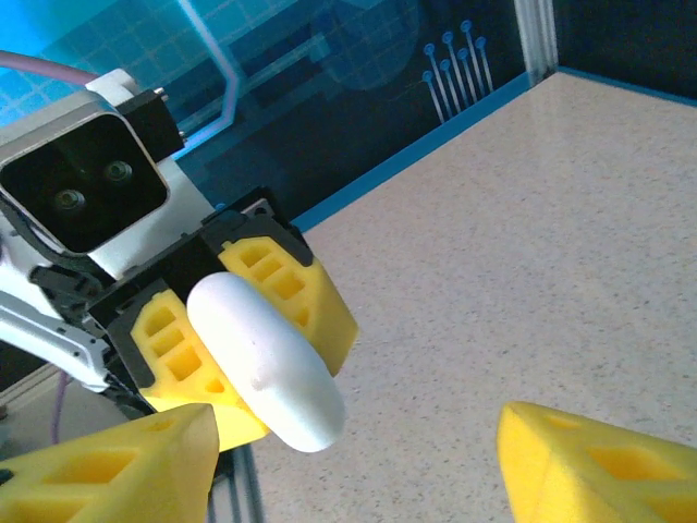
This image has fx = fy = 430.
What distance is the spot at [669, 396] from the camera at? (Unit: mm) 350mm
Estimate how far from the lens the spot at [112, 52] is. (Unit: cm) 57.6cm
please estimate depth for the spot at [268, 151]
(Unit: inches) 28.5in
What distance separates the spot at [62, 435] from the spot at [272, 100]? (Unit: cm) 60.6cm
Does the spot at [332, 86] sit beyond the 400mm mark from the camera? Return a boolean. True
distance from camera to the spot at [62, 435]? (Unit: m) 0.635m
